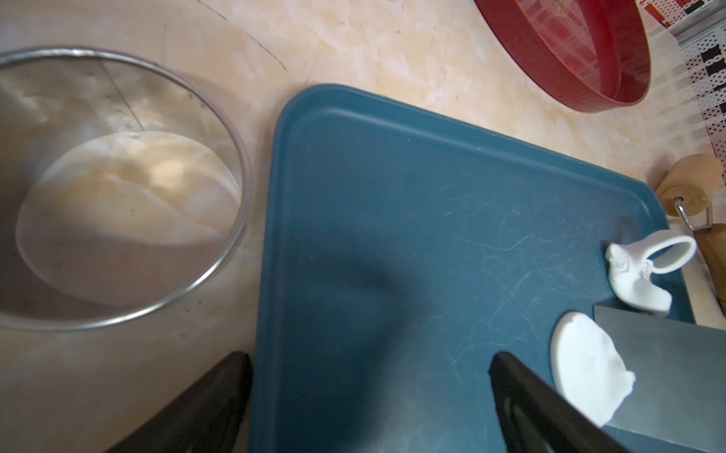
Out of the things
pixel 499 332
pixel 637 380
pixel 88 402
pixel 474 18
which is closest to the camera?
pixel 88 402

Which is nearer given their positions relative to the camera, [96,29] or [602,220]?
[96,29]

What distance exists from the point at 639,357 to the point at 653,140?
0.313 m

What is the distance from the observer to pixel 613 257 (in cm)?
20.0

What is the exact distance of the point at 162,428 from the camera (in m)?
0.063

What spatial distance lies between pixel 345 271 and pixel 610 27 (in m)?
0.469

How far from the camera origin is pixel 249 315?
10.1 centimetres

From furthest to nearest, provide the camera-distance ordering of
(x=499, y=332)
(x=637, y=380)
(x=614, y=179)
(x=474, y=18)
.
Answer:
(x=614, y=179) > (x=474, y=18) > (x=637, y=380) > (x=499, y=332)

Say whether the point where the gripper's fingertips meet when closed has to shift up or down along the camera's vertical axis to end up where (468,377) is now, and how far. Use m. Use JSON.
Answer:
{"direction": "down", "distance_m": 0.023}

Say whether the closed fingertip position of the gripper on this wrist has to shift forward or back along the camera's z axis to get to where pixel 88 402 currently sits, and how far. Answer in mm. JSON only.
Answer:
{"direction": "back", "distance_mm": 17}

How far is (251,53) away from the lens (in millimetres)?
124

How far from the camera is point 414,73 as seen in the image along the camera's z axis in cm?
16.8

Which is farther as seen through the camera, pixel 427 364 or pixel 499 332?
pixel 499 332

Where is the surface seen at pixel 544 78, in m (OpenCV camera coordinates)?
(0.155, -0.119, 0.223)

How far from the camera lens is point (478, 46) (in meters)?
0.206

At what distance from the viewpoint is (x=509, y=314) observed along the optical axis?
150 mm

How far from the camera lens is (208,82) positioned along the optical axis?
11.3cm

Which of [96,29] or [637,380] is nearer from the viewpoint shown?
[96,29]

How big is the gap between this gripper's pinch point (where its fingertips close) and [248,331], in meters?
0.048

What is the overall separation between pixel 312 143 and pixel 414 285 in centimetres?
8.3

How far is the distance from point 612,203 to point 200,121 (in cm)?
32.1

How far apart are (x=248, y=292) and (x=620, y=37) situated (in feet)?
1.641

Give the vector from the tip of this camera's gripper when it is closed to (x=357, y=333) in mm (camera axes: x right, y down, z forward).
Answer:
(-4, -5, 18)

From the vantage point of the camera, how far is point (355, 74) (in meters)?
0.148

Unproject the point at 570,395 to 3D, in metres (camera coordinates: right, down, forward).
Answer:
(0.121, 0.096, 0.151)

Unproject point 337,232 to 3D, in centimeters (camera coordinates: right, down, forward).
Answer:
(-1.3, 0.4, 11.9)
